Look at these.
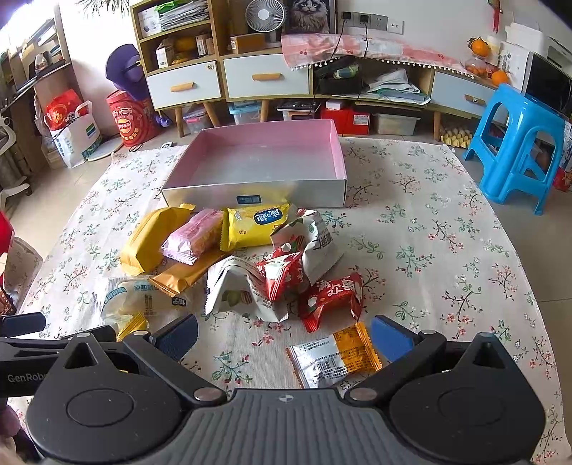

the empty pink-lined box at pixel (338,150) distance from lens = 36 centimeters
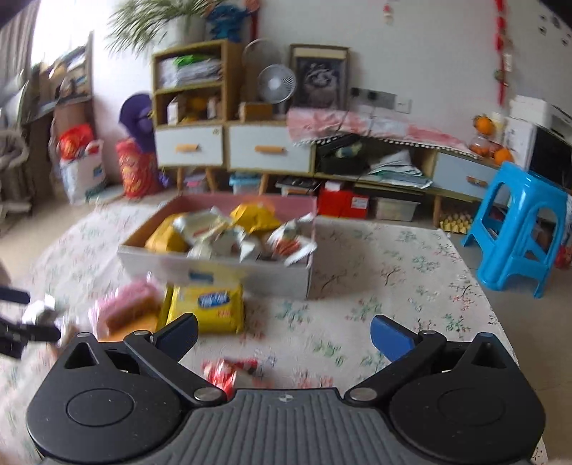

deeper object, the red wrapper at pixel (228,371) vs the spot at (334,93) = The spot at (334,93)
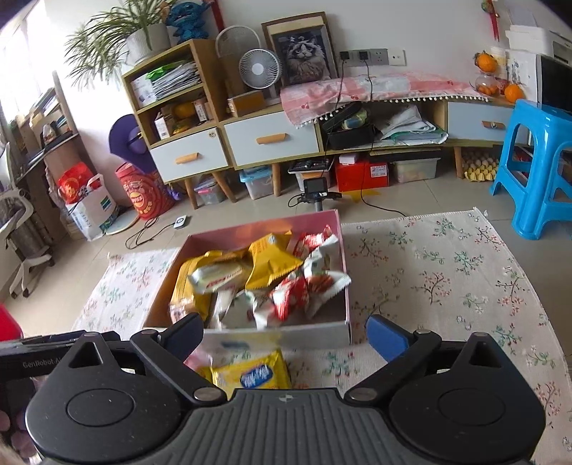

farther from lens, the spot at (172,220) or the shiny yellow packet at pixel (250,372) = The spot at (172,220)
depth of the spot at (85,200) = 125 centimeters
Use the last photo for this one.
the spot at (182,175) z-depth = 114 centimeters
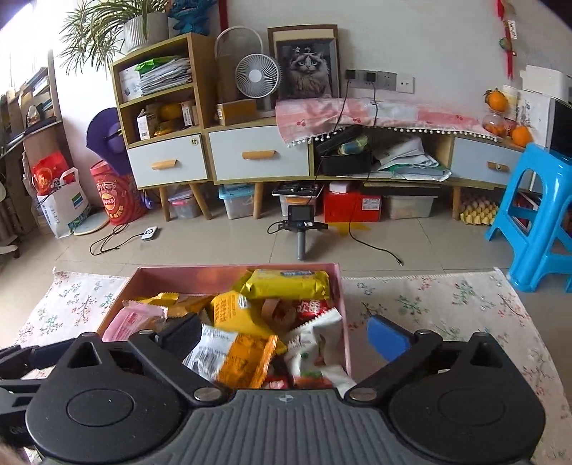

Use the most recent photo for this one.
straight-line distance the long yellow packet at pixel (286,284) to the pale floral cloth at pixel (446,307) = 20 centimeters
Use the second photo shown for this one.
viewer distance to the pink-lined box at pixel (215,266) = 29 centimeters
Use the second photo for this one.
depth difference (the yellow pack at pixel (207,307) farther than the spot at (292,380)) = 4 centimeters
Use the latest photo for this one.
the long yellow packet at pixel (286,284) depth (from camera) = 24 centimeters
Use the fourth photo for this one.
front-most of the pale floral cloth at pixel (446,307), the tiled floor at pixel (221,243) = The pale floral cloth
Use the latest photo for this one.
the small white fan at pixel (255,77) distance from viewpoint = 84 centimeters
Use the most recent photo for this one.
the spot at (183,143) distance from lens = 90 centimeters
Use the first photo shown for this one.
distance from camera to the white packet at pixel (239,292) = 23 centimeters
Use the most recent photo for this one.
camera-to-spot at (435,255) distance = 84 centimeters
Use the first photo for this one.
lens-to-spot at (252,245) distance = 30 centimeters
